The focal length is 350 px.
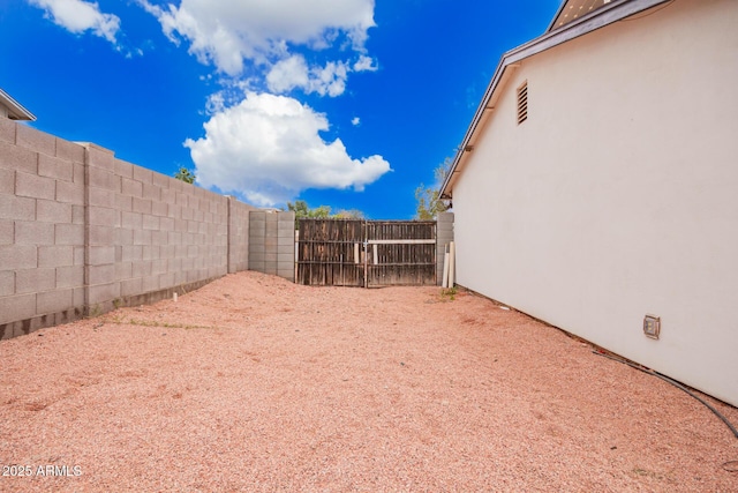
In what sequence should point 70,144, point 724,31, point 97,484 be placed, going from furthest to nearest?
point 70,144
point 724,31
point 97,484

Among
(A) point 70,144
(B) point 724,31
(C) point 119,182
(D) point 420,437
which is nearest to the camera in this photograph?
(D) point 420,437

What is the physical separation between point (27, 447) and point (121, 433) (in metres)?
0.44

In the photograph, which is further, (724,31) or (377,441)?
(724,31)

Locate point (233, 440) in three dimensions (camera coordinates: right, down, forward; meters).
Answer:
(-0.80, 1.14, 2.05)

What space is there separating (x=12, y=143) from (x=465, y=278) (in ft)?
27.2

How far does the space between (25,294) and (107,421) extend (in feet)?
7.44

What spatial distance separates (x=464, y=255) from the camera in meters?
8.96

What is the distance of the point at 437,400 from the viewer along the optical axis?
2709 millimetres

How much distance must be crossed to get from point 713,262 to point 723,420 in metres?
1.13

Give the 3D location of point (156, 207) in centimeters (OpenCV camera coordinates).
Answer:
(-349, -64, 569)

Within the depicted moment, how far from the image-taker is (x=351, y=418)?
2361 mm

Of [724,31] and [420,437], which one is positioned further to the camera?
[724,31]

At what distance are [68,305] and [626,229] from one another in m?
6.06

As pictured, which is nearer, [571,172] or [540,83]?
[571,172]

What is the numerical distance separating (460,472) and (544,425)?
91 centimetres

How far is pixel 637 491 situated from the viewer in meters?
1.75

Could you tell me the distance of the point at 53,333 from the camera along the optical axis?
360 cm

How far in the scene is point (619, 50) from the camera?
142 inches

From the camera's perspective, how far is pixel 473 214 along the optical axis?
27.2 ft

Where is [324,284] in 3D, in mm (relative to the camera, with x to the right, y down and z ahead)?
(-1277, 1094, 9977)

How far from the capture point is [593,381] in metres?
3.08

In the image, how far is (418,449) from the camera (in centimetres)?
201
